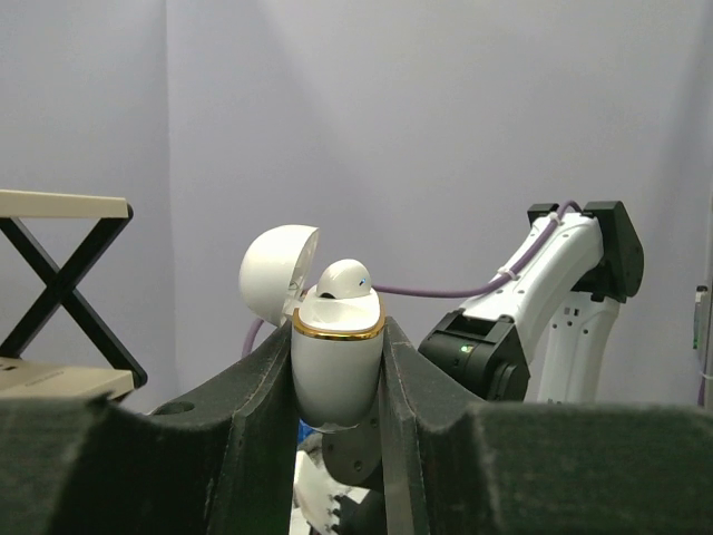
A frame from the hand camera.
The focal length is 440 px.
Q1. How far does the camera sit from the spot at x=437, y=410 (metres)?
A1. roughly 0.074 metres

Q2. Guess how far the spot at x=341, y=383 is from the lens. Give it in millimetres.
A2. roughly 107 millimetres

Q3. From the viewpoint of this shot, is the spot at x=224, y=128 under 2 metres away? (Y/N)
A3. Y

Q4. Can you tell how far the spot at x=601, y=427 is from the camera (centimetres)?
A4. roughly 3.4 centimetres

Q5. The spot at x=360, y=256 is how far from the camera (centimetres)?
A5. roughly 85.3 centimetres

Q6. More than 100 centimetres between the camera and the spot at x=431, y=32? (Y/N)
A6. N

